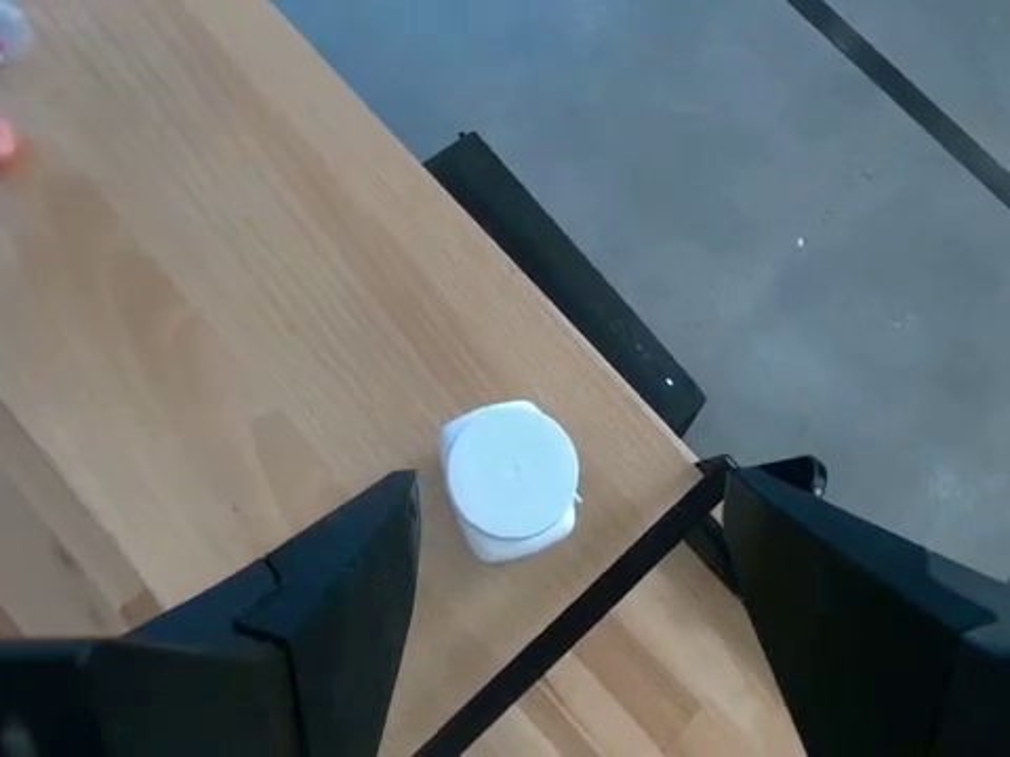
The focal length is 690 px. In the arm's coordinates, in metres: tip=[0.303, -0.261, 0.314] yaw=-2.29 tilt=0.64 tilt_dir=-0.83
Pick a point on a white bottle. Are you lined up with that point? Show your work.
White bottle: pixel (508, 448)
Where the gripper would land if it went straight down: (531, 532)
Gap right in the image ≈ -0.007 m
Gap up in the image ≈ 0.025 m
Image right, in the arm's axes = (cos(yaw), sin(yaw)) = (cos(-2.29), sin(-2.29)) = (-0.659, -0.752)
Image up, in the arm's axes = (-sin(yaw), cos(yaw)) = (0.752, -0.659)
Move = gap right · image right + gap up · image up = -0.007 · (-0.659, -0.752) + 0.025 · (0.752, -0.659) = (0.023, -0.011) m
Goal = tip + move = (0.303, -0.261) + (0.023, -0.011) = (0.326, -0.272) m
Length of the move = √(0.023² + (-0.011)²) = 0.025 m
Lined up (within 0.02 m)? 0.025 ≥ 0.02, so no
